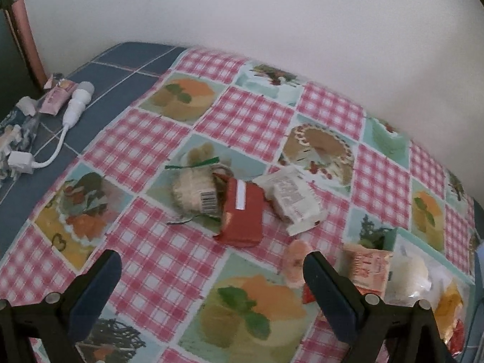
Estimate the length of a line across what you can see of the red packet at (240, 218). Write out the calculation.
Actual span ≈ 6.9 cm
Opposite edges: (237, 247), (246, 181)
Apparent span = sqrt((246 - 237)^2 + (247 - 181)^2) = 67 px
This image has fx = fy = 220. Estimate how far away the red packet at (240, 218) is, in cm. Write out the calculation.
Depth = focal length * actual span / apparent span = 220 * 6.9 / 67 = 22.7 cm
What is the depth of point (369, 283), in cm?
16.3
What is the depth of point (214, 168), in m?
0.28
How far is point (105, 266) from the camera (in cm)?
8.4
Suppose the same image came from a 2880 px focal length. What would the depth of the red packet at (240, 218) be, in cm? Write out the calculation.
Depth = focal length * actual span / apparent span = 2880 * 6.9 / 67 = 296.6 cm
